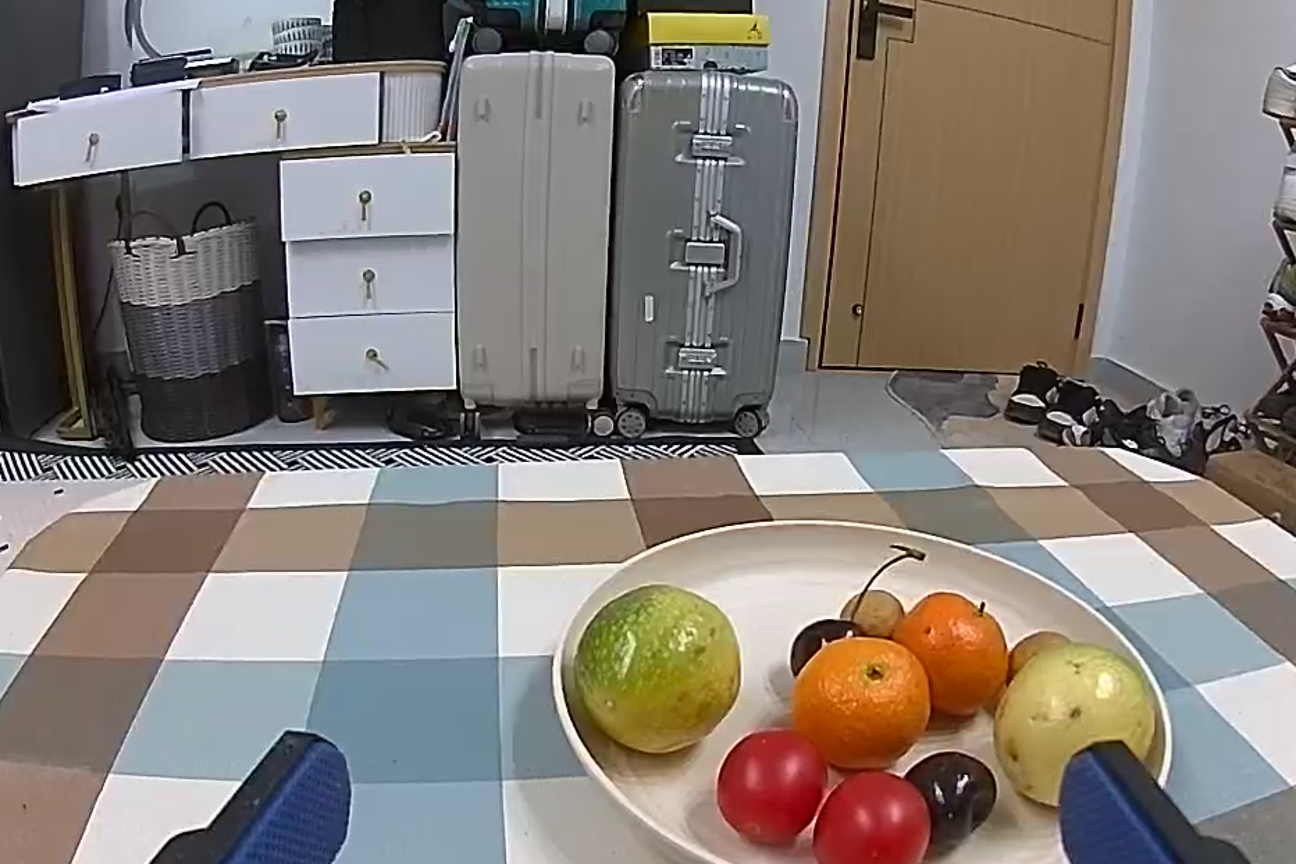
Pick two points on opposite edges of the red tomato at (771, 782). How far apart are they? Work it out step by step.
Actual span ≈ 2.9 cm
Edge pixels: (739, 832), (801, 739)
Apparent span = √((801 - 739)² + (832 - 739)²) = 112 px
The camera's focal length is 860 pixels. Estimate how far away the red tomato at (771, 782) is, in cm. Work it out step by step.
Distance from the camera = focal length × actual span / apparent span = 860 × 2.9 / 112 = 22.3 cm
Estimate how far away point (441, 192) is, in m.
1.506
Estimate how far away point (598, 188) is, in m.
1.563
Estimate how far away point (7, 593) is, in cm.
28.9
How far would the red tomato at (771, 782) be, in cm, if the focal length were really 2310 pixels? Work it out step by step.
Distance from the camera = focal length × actual span / apparent span = 2310 × 2.9 / 112 = 59.8 cm
